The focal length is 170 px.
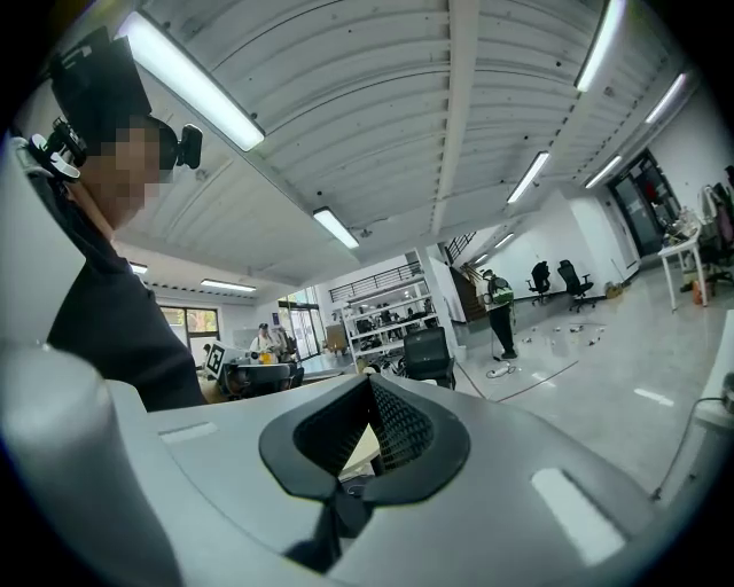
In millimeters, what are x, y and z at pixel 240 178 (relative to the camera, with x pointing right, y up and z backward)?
(-1316, 1143, -1362)

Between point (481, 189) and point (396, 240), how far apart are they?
6.798 feet

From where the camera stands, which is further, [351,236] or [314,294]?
[314,294]

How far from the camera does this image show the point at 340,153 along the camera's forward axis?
150.4cm

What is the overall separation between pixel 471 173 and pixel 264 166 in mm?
2809

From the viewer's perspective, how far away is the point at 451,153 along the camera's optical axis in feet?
5.256

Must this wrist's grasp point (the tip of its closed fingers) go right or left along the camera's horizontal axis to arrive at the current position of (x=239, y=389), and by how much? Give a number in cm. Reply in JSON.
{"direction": "left", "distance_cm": 22.0}

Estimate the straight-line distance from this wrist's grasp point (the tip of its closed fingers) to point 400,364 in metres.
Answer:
3.334

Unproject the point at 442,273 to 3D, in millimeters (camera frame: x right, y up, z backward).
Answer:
(2422, 504, -5365)

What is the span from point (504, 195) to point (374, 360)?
4539 mm

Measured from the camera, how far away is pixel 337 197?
2160 mm

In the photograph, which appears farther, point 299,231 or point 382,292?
point 382,292

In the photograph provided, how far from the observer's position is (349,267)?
4.266m

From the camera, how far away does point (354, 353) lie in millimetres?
3568

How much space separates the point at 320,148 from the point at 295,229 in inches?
56.09

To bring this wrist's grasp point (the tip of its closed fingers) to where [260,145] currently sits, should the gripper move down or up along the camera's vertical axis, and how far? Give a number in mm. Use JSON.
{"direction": "up", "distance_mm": 1346}

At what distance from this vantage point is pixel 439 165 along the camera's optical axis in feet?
6.366

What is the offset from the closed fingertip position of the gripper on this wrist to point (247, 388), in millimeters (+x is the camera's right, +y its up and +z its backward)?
(-208, -124, -140)

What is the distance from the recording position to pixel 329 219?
200.2cm

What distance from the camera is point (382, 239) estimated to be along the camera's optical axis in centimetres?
372.9

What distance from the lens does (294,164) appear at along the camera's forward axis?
147.2 cm

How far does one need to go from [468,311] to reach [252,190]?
20.813 feet

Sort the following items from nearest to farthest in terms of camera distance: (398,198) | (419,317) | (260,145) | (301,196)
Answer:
(260,145), (301,196), (398,198), (419,317)

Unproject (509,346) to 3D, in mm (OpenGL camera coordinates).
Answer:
(2321, -949, -2283)

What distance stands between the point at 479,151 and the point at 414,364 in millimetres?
2841

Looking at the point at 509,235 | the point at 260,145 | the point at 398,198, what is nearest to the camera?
the point at 260,145
